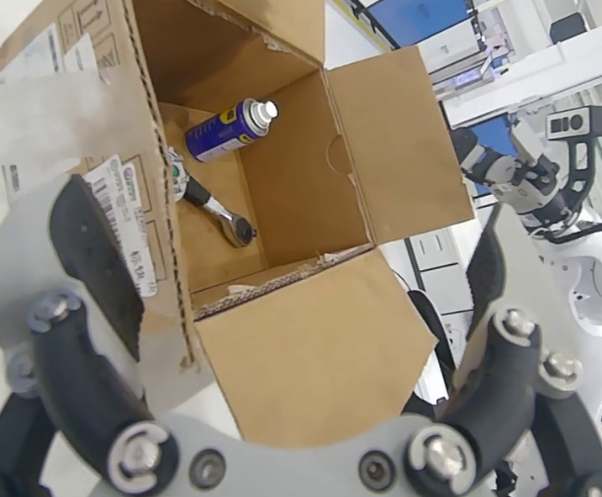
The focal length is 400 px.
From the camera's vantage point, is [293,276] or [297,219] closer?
[293,276]

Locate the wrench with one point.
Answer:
[214, 209]

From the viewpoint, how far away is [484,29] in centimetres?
477.3

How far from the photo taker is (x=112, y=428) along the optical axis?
0.07 meters

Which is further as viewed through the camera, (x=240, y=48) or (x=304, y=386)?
(x=240, y=48)

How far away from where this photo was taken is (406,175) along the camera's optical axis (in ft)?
1.55

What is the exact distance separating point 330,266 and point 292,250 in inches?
6.62

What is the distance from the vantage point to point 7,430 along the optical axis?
0.251 ft

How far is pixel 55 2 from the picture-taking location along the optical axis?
240 millimetres

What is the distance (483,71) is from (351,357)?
21.427 feet

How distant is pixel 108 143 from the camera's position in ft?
0.75

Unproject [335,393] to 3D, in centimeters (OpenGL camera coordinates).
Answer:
(2.2, -9.3, -27.5)

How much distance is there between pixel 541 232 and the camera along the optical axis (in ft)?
1.56

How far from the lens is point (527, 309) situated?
9.3cm

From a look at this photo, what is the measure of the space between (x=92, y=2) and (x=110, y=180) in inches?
4.45

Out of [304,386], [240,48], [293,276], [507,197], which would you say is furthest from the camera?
[507,197]

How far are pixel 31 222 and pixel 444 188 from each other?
1.462ft

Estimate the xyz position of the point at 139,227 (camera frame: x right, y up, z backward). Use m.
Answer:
(-0.090, 0.011, -0.222)
